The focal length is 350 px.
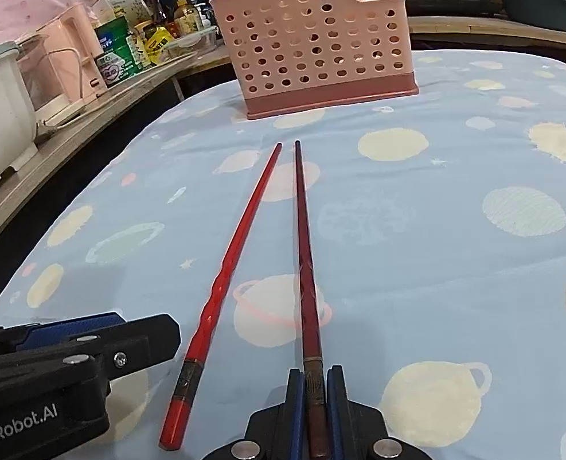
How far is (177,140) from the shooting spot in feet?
1.319

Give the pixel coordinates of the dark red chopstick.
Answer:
(304, 251)

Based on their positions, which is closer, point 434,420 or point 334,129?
point 434,420

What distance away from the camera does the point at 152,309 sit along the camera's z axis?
184 millimetres

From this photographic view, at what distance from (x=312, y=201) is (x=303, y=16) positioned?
20.6 centimetres

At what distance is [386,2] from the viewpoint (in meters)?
0.276

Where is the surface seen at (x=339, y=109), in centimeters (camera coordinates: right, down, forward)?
(5.2, -11.7, 32.6)

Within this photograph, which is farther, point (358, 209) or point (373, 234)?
point (358, 209)

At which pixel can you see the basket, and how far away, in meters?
(315,51), 0.323 meters

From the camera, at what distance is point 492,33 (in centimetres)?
53.2

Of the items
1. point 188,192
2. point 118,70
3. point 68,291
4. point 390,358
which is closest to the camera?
point 390,358

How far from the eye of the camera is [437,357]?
11.6cm

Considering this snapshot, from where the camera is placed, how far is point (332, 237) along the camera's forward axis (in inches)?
7.29

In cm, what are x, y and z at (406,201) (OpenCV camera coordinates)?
(6.9, -1.8, 19.2)

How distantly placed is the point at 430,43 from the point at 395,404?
72.5 centimetres

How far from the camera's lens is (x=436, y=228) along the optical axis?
0.552 feet

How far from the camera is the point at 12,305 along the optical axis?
0.818 ft

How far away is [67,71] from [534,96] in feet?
2.665

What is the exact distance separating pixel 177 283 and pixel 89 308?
7.0 centimetres
